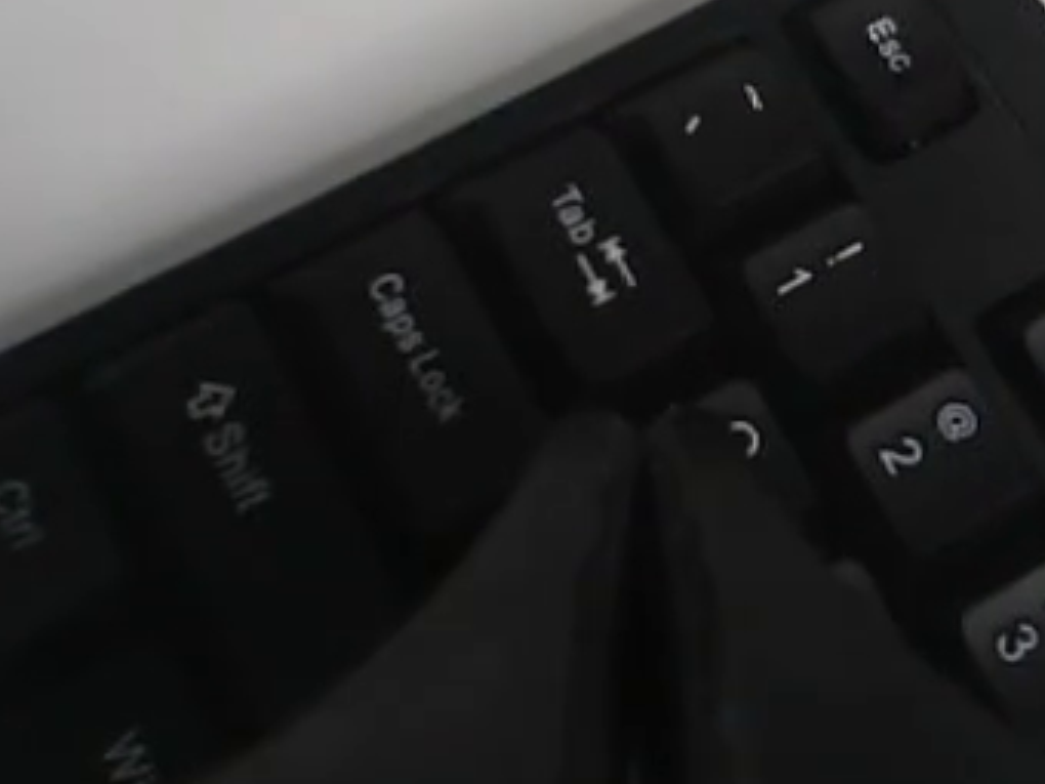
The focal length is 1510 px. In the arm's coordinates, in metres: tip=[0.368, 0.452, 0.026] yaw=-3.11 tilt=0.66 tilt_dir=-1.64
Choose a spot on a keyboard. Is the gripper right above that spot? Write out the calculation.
Keyboard: at (843, 213)
Going straight down, the gripper lands at: (597, 611)
Gap right in the image ≈ 0.022 m
Gap up in the image ≈ 0.038 m
Image right, in the arm's axes = (cos(yaw), sin(yaw)) = (cos(-3.11), sin(-3.11)) = (-1.000, -0.032)
Image up, in the arm's axes = (-sin(yaw), cos(yaw)) = (0.032, -1.000)
Move = gap right * image right + gap up * image up = 0.022 * (-1.000, -0.032) + 0.038 * (0.032, -1.000) = (-0.021, -0.039) m
Target = tip + move = (0.368, 0.452) + (-0.021, -0.039) = (0.347, 0.413) m
Distance to move = sqrt((-0.021)^2 + (-0.039)^2) = 0.044 m
Lined up (within 0.02 m)? 0.044 >= 0.02, so no
